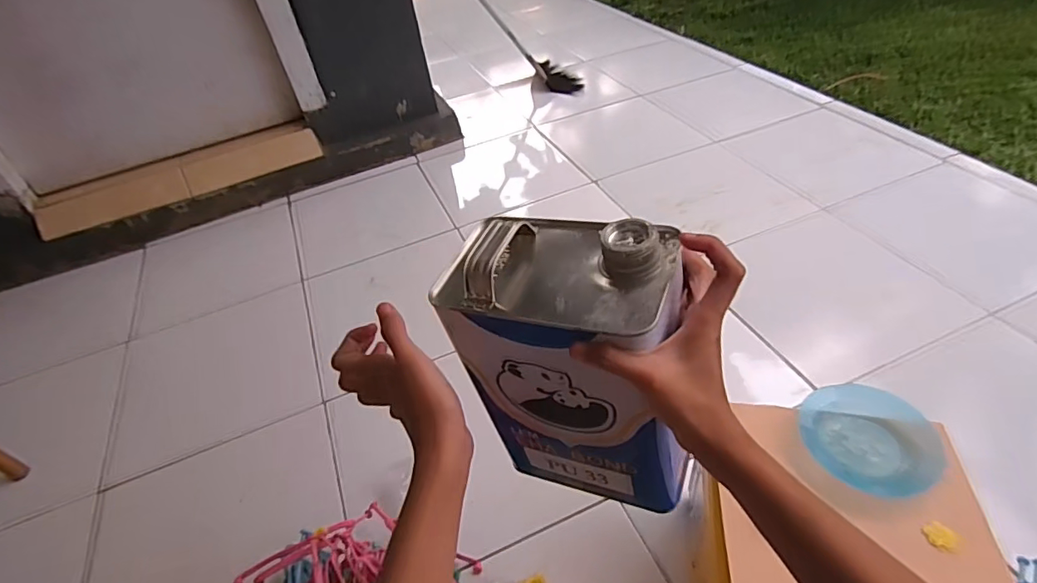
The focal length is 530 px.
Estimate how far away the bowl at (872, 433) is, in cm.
56.2
